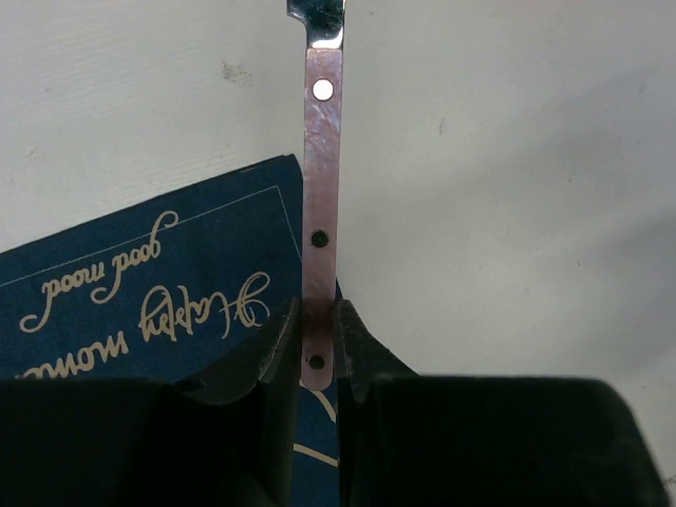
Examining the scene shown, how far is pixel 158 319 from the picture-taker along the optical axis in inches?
10.49

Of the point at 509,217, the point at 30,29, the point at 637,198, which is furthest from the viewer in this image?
the point at 637,198

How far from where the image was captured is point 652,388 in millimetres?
362

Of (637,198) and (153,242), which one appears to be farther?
(637,198)

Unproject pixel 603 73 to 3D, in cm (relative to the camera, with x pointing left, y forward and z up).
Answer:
(-22.1, 33.3, 15.3)

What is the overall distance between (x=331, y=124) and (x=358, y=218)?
17.2 cm

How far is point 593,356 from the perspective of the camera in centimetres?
34.6

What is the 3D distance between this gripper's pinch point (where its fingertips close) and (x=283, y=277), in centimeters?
13.6

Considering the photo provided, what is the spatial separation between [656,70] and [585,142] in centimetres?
9.3

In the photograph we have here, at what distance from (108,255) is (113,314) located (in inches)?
1.48

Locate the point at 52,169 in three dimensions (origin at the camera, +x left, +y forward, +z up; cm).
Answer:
(17.3, 25.0, 5.6)

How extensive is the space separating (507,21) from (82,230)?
0.337 meters

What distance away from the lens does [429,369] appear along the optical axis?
12.33 inches

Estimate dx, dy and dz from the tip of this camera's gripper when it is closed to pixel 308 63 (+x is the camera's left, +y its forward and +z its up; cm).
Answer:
(0.2, -3.0, 7.4)

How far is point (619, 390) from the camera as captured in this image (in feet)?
1.161

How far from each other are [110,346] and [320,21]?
0.768ft

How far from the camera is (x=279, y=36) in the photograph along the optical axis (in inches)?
10.85

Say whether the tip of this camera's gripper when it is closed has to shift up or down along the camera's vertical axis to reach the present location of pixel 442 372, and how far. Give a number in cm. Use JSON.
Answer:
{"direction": "down", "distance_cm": 6.9}

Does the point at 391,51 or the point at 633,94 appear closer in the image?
the point at 391,51

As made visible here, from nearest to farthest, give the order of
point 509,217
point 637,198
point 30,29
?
point 30,29 < point 509,217 < point 637,198

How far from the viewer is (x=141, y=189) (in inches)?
10.31

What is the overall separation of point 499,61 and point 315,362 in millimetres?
283

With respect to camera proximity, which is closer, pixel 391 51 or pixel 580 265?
pixel 391 51

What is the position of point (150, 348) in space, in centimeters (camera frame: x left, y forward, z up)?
(11.9, 26.7, -5.7)

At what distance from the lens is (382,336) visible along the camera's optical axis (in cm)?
30.3

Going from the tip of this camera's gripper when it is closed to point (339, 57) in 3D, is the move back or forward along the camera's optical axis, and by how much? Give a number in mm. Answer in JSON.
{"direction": "back", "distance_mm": 30}

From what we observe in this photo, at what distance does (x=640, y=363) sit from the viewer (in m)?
0.357
